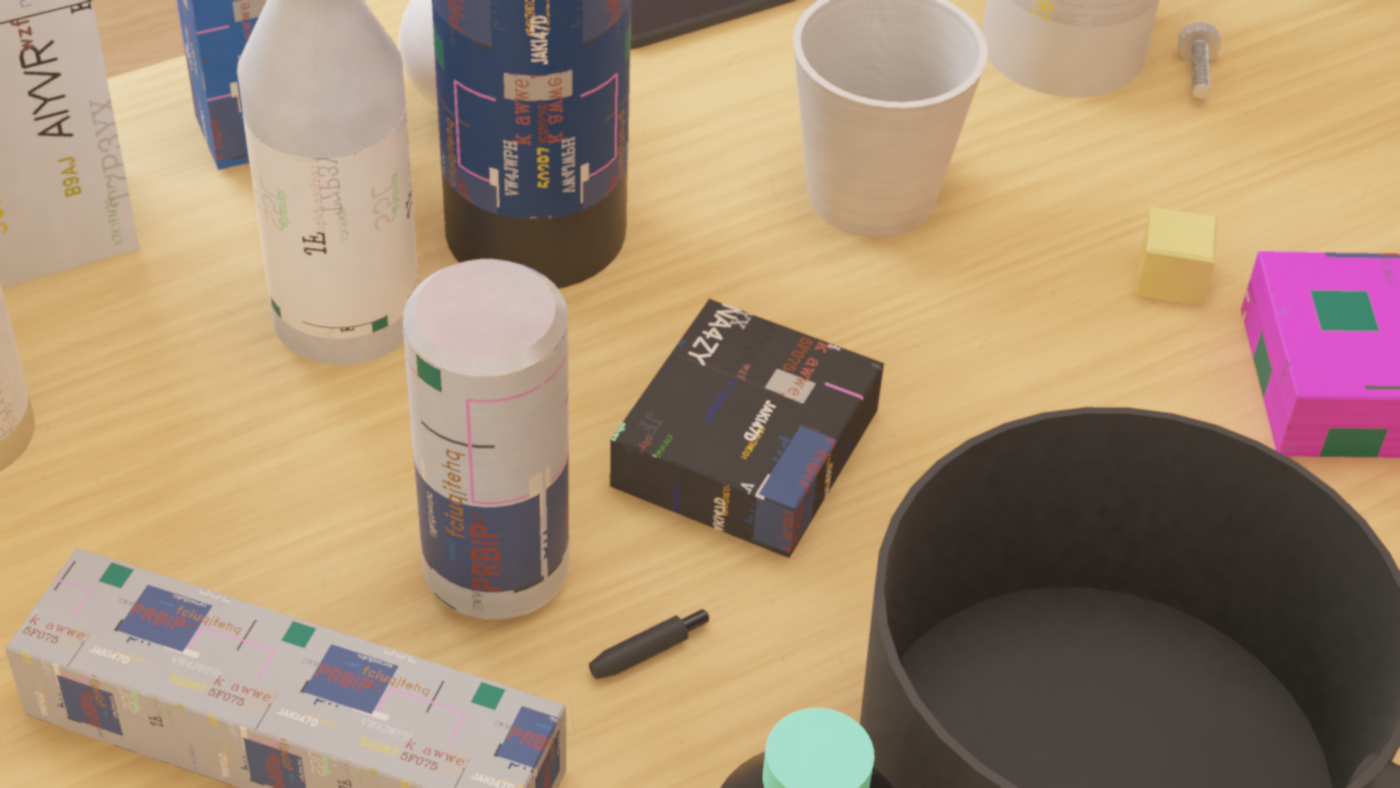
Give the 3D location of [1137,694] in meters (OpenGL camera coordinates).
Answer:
(0.153, -0.105, -0.802)

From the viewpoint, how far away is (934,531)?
0.773 meters

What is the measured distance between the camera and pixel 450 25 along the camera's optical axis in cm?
85.0

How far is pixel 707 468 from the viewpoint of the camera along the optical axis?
0.833 metres

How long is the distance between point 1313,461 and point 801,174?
25.0 centimetres

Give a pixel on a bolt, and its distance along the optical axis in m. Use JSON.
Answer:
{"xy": [1199, 53], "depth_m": 1.035}

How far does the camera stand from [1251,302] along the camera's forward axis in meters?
0.924

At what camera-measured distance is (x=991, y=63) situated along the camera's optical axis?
1.045 meters

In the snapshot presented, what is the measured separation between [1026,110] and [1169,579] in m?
0.281

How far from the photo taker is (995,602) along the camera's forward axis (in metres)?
0.827

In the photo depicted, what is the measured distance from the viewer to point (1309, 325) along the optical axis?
0.887 m

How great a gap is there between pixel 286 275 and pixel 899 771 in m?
0.316

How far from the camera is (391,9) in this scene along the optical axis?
3.460ft

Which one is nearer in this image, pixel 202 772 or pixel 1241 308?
pixel 202 772

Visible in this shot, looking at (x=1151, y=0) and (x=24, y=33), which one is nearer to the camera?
(x=24, y=33)

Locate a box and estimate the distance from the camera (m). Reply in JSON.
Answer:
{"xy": [266, 692], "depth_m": 0.746}

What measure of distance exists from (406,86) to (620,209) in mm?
143

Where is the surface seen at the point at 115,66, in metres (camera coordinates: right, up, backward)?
(-0.541, 0.303, -2.123)

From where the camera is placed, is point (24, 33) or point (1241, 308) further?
point (1241, 308)
